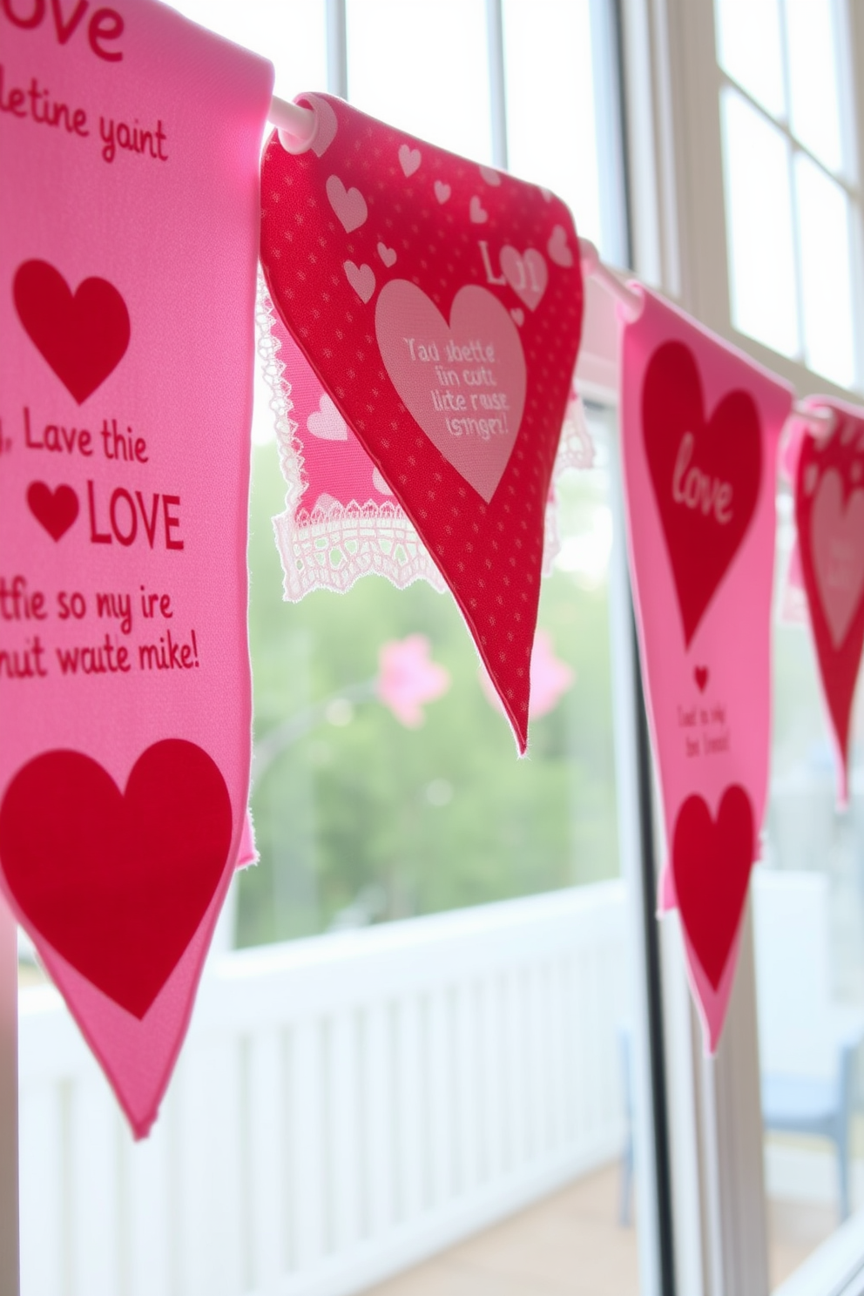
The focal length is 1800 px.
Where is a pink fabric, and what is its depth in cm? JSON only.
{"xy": [704, 612], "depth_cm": 73.6}
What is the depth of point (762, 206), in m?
0.947
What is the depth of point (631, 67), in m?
0.850
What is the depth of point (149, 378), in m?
0.516
